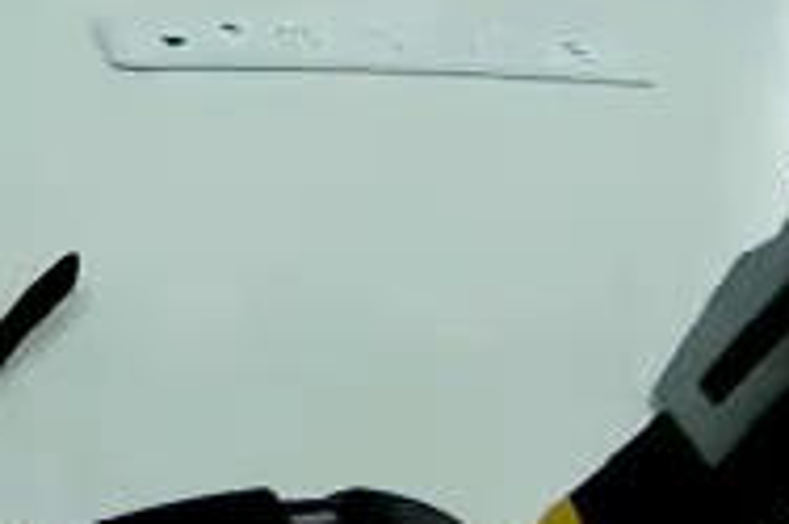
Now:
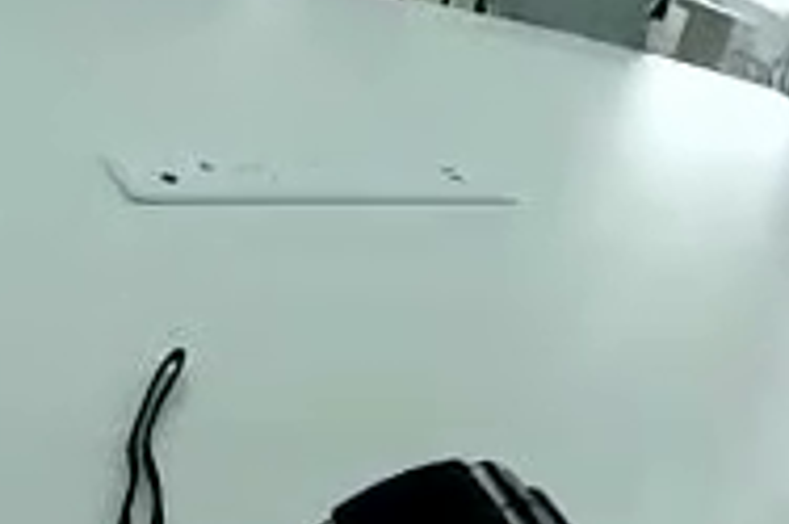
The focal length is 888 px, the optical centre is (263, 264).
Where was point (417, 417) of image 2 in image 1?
[443, 364]
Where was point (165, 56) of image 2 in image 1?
out of view
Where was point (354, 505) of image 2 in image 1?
out of view
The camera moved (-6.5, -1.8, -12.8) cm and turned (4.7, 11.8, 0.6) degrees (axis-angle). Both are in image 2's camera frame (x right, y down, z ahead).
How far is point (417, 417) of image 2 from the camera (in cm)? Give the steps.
In image 1: (443, 364)
Lens distortion: small
Without the rotation = (443, 364) rotated by (-4.7, -11.8, -0.6) degrees = (260, 435)
Shift in x = 260 - 417 = -157 px
Pixels from centre = 260 - 263 = -3 px
Depth = (focal length · move right - pixels from centre · move ahead) / shift = (888 · (-6.5) - (-3) · (-12.8)) / (-157) = (-5772 - 38.4) / (-157) = -5810.4 / (-157) = 37.0 cm
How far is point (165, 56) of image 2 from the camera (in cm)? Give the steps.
In image 1: out of view, so can't triangulate
Depth ≈ 71.0 cm
